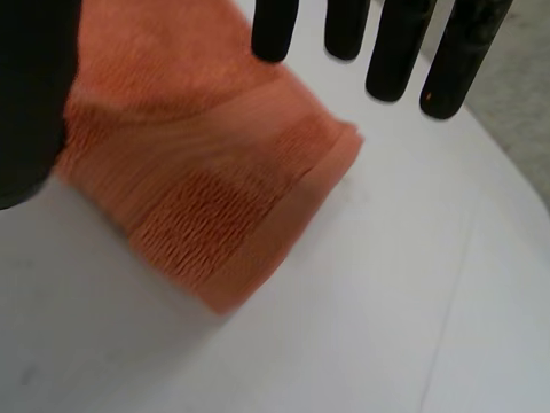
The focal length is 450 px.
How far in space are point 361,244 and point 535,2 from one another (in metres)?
0.45

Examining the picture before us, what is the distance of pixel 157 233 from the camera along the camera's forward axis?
16.4cm

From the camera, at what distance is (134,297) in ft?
0.53

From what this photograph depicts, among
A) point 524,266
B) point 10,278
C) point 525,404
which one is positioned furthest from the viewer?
point 524,266

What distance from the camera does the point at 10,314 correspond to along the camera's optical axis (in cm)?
13.4

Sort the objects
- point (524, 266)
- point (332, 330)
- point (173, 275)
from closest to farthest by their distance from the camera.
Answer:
1. point (173, 275)
2. point (332, 330)
3. point (524, 266)

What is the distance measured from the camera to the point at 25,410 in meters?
0.12

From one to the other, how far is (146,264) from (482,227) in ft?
1.08

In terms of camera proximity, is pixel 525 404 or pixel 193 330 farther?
pixel 525 404

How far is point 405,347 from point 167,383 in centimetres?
14.0

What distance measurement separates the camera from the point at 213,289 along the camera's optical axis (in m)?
0.17

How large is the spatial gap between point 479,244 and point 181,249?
0.972 feet

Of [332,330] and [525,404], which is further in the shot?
[525,404]

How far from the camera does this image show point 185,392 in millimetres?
156

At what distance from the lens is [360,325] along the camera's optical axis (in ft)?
0.76

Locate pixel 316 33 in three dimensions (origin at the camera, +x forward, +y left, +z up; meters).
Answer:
(0.391, -0.037, 0.153)

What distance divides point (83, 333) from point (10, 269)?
0.098ft

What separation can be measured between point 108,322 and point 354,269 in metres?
0.14

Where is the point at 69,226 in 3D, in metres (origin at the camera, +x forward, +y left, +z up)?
(0.159, 0.073, -0.007)

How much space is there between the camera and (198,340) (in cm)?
16.9

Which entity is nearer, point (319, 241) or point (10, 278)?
point (10, 278)

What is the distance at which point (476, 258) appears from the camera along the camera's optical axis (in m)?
0.36

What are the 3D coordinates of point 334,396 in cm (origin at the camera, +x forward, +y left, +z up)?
(19.7, -2.5, -8.1)
